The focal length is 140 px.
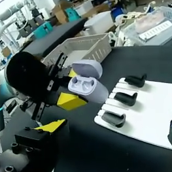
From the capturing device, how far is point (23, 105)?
0.279 meters

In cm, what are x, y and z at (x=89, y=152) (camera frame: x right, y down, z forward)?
(0.2, 16.1, 31.1)

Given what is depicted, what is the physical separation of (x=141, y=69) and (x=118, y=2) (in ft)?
11.125

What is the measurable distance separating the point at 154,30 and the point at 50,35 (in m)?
1.394

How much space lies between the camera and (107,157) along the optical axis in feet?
0.909

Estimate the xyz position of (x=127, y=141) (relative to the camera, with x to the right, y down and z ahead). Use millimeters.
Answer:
(84, 125, 277)

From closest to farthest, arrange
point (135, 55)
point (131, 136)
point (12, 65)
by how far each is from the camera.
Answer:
point (12, 65), point (131, 136), point (135, 55)

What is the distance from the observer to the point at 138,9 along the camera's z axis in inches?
117.09

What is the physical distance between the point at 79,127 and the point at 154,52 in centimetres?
34.5

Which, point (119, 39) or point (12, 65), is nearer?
point (12, 65)

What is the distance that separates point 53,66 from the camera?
245 millimetres

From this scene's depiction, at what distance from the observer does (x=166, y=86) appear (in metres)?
0.298

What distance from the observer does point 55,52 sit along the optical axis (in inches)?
30.01

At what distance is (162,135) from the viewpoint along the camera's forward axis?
231 millimetres

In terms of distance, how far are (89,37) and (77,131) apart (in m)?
0.449

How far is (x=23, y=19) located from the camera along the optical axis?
179.6 centimetres

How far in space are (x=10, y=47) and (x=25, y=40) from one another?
17.64 inches

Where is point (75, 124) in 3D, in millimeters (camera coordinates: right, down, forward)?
(-34, 112, 399)

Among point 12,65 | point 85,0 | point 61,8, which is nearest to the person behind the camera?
point 12,65

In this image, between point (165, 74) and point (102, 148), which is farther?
point (165, 74)

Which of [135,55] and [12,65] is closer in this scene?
[12,65]

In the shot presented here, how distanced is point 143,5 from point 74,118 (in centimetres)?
377.2

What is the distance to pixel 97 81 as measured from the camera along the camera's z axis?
151 millimetres
